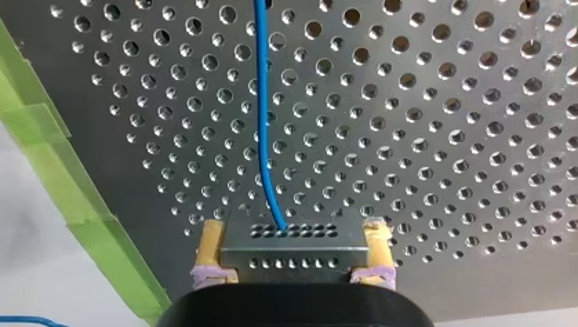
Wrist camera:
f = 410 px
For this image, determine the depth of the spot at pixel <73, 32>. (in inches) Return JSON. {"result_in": 9.1}
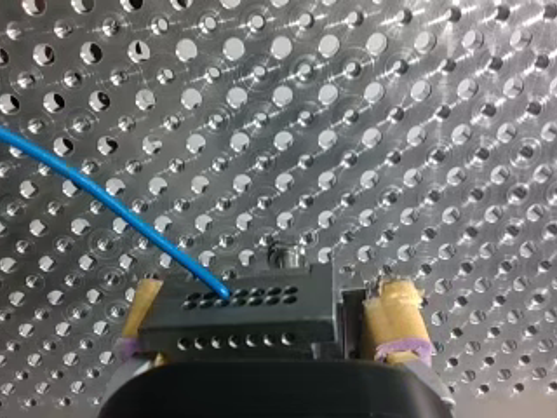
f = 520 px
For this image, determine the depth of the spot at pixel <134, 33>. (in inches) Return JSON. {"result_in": 10.1}
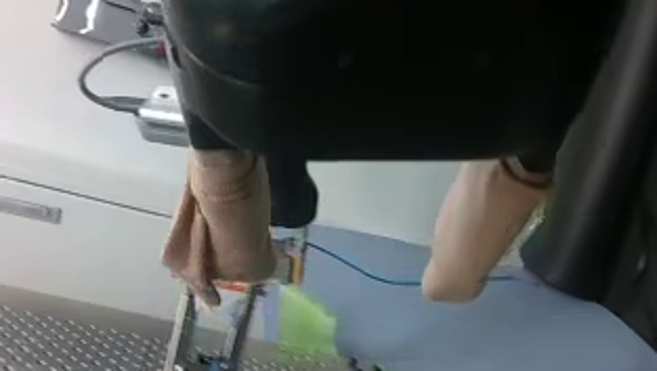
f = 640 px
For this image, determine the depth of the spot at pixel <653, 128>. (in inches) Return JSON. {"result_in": 45.7}
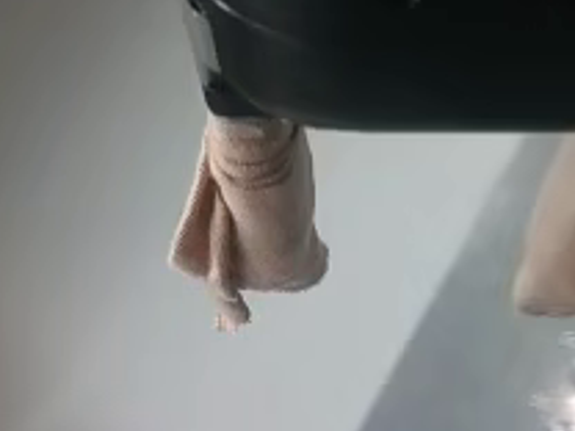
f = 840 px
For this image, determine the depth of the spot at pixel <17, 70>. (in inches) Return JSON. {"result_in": 71.2}
